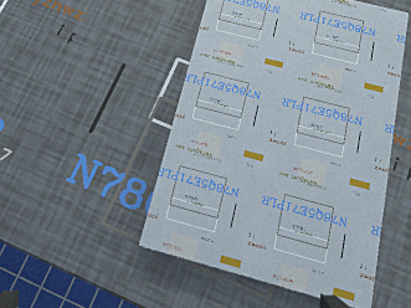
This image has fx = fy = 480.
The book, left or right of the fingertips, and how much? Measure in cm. right: 9 cm
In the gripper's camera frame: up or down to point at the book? up
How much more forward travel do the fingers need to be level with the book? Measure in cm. 21 cm
